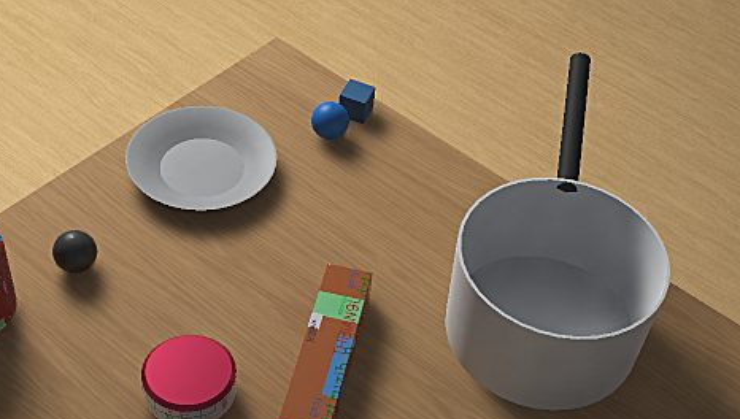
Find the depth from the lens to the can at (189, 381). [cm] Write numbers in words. One hundred seven centimetres
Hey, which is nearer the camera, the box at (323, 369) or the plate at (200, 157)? The box
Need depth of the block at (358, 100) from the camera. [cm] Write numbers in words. One hundred thirty-five centimetres
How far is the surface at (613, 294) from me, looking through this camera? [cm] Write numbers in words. One hundred twenty-two centimetres
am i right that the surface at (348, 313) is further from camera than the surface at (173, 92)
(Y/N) N
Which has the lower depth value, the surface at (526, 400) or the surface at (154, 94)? The surface at (526, 400)
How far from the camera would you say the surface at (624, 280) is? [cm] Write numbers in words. One hundred nineteen centimetres
